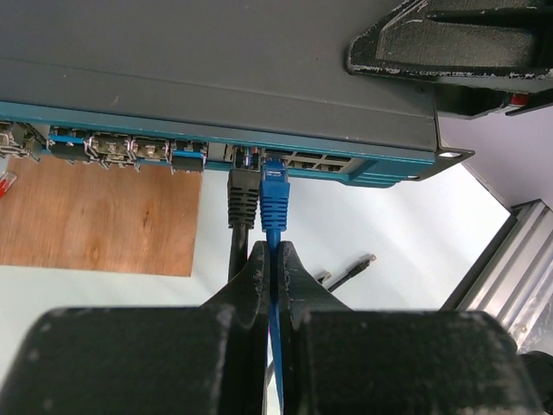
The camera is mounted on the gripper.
Depth reading at the aluminium rail at (510, 259)? Give it in inches. Round it. Answer in a sentence. Answer: The aluminium rail at (510, 259) is at a depth of 19 in.
Need to know how much deeper the brown wooden board at (95, 216) is than the black plug at (241, 194). Give it in inches. Round it. Answer in a sentence. Answer: With the black plug at (241, 194) set to zero depth, the brown wooden board at (95, 216) sits at 10 in.
Estimate how far the brown wooden board at (95, 216) lies from the black plug at (241, 194) in the physical scene. Give it in inches. Round it. Answer in a sentence. Answer: The distance separating the black plug at (241, 194) and the brown wooden board at (95, 216) is roughly 13 in.
Tell me which of the spot at pixel (300, 73) and the spot at pixel (71, 89) sits nearer to the lens. Answer in a sentence. Answer: Looking at the spot at pixel (300, 73) and the spot at pixel (71, 89), what sits nearer the lens is the spot at pixel (71, 89).
How far back from the lens is the spot at pixel (377, 167)? Give it in inches. Round it. Answer in a sentence. Answer: As far as I can tell, the spot at pixel (377, 167) is 6 in from the camera.
